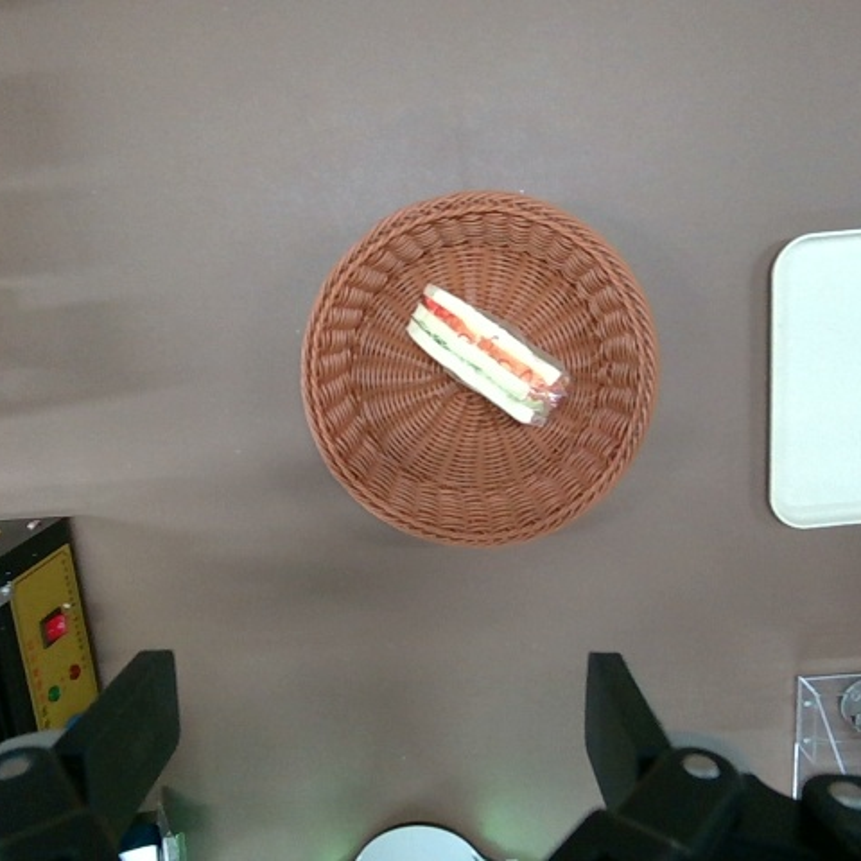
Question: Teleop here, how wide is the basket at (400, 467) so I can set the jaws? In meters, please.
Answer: 0.291 m

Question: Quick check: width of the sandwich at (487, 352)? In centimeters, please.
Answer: 5.0 cm

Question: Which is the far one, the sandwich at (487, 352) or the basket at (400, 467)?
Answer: The basket

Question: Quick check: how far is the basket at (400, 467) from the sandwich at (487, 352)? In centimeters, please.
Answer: 15.4 cm

